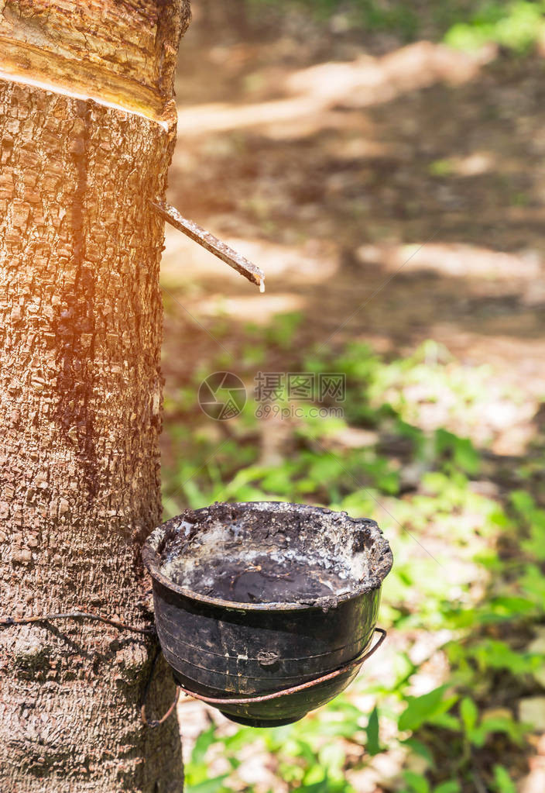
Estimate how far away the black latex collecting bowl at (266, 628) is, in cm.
126.0
